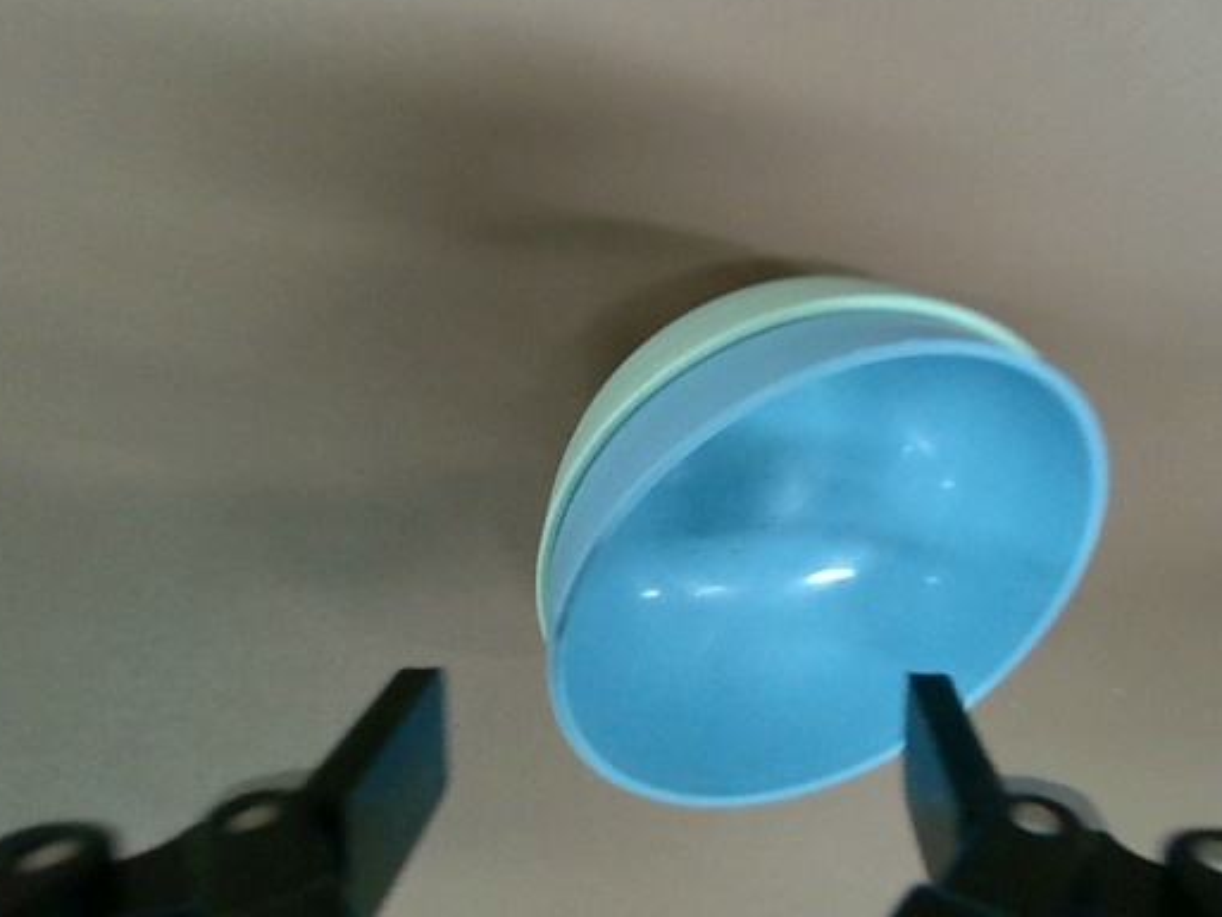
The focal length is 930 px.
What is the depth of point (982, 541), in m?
0.25
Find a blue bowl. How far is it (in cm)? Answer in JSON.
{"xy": [856, 501], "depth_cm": 25.9}
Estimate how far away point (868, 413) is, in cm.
24.7
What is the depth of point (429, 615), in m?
0.25
